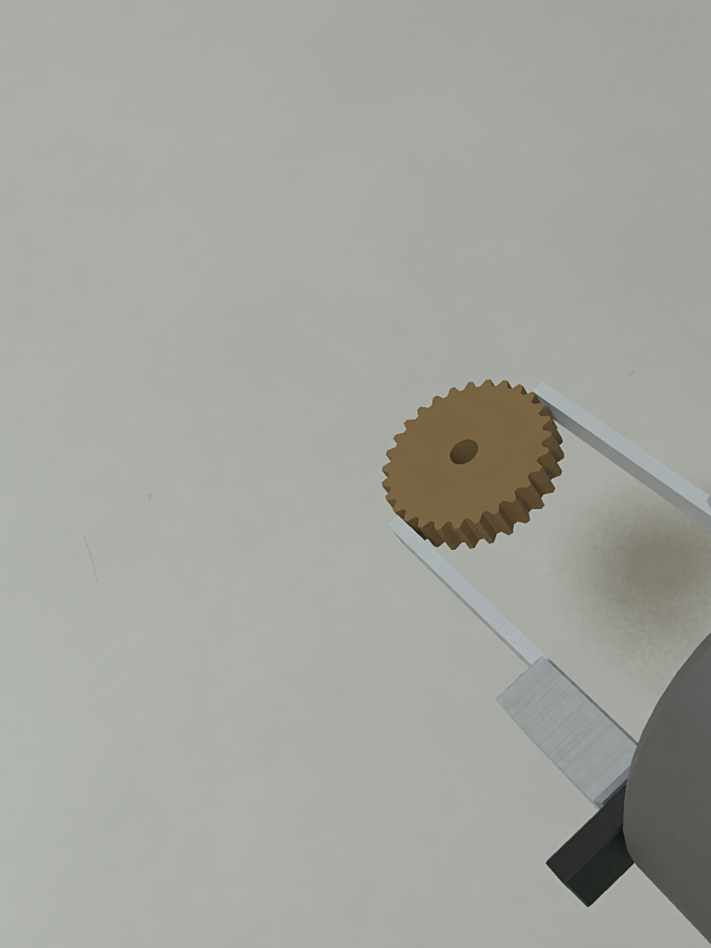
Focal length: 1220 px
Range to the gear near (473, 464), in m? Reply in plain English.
About 0.307 m from the camera.
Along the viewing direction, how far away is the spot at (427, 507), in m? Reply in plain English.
0.306 m.
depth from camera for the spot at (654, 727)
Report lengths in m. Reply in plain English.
About 0.212 m.
